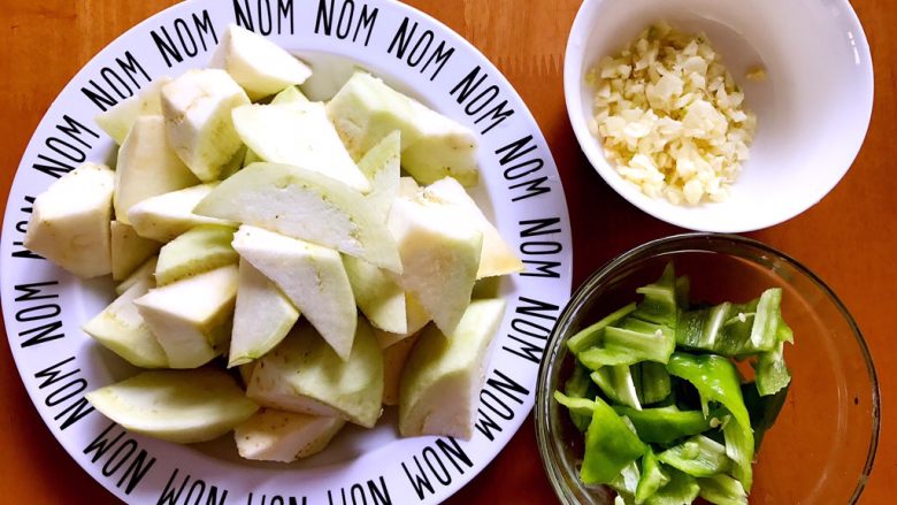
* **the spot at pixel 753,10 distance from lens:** 46.2 centimeters
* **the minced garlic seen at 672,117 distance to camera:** 45.1 centimeters
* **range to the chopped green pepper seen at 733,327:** 43.7 centimeters
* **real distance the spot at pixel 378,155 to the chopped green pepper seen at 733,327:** 13.8 centimeters
